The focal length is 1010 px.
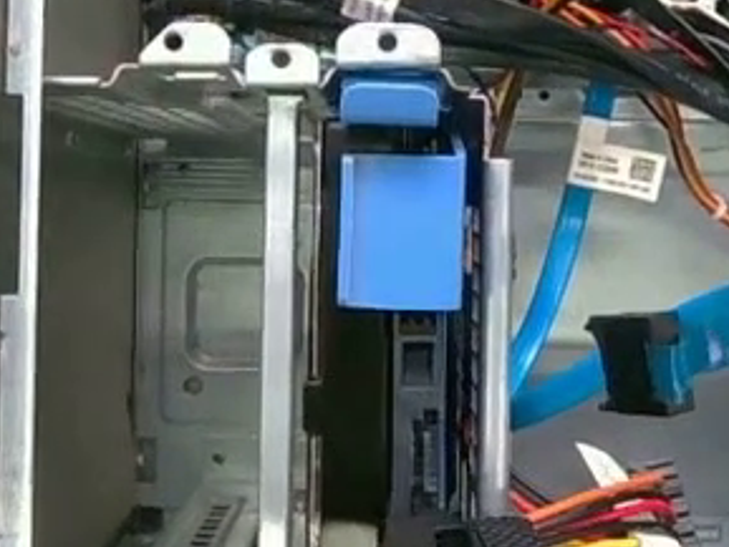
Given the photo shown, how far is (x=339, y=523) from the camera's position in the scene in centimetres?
17.7

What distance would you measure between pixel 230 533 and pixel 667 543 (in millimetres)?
134

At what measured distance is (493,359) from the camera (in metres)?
0.179

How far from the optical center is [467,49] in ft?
0.784

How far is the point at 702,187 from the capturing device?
11.59 inches

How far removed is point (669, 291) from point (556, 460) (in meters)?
0.066

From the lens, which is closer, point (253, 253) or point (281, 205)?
point (281, 205)

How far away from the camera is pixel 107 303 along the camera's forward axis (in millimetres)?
287

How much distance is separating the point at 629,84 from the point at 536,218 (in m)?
0.079

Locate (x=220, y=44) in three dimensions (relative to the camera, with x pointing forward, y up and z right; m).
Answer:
(0.165, 0.038, -0.024)

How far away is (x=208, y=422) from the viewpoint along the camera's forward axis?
327mm

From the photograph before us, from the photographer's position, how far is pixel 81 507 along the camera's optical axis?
0.253 meters

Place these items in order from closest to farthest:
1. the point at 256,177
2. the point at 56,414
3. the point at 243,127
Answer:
the point at 56,414 → the point at 243,127 → the point at 256,177

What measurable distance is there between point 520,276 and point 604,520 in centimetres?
14.7

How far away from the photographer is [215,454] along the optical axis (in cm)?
32.7

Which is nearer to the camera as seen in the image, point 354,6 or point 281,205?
point 281,205

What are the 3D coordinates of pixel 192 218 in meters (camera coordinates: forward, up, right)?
(0.323, 0.018, -0.055)
